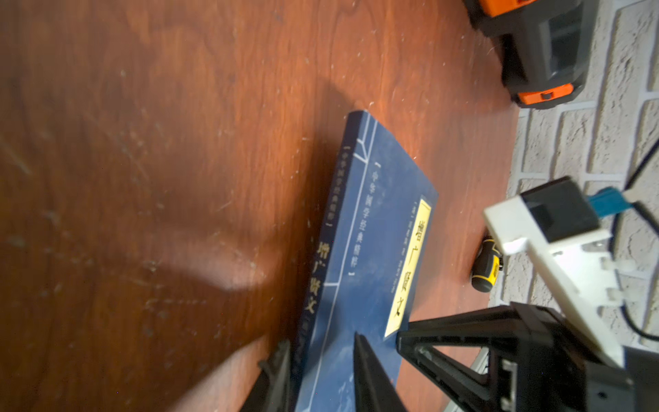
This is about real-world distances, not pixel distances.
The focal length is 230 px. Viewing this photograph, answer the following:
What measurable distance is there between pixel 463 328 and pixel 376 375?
0.369ft

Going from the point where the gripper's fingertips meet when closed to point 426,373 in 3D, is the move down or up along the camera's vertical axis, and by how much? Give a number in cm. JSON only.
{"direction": "down", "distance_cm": 5.5}

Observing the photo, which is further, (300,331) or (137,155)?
(300,331)

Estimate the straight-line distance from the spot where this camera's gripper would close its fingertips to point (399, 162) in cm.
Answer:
8.4

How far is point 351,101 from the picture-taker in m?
0.12

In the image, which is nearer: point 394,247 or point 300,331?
point 300,331

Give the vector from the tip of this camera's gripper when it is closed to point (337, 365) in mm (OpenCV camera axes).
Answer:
(5, 14, 8)

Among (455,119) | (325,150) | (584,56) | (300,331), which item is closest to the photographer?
(300,331)

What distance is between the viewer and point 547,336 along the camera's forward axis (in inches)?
4.88

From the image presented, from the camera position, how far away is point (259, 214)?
0.295 feet

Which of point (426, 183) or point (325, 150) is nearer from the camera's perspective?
point (325, 150)

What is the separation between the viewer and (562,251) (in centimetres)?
13.3

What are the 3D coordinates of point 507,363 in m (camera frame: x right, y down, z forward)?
(0.105, 0.082, 0.132)

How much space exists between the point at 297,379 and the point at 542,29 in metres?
0.32

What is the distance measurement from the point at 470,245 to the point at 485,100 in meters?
0.18

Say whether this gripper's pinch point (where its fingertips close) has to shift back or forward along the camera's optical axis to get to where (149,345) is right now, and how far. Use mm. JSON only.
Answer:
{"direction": "back", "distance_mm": 25}

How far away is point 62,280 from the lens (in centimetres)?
5.7

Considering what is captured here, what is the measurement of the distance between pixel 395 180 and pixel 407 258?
0.06 meters

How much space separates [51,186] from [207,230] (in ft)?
0.12

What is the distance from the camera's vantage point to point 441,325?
160 mm

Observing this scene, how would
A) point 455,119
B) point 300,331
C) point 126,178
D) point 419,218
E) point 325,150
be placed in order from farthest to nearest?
point 455,119 → point 419,218 → point 325,150 → point 300,331 → point 126,178

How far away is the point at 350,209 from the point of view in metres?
0.09

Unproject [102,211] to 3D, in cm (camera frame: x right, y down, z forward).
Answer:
(-5.8, 0.0, 6.0)

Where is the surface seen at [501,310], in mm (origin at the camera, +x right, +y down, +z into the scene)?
(118, 62, 154)

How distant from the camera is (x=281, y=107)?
92 mm

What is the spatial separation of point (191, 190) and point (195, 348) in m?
0.05

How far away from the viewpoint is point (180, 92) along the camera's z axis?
6.8cm
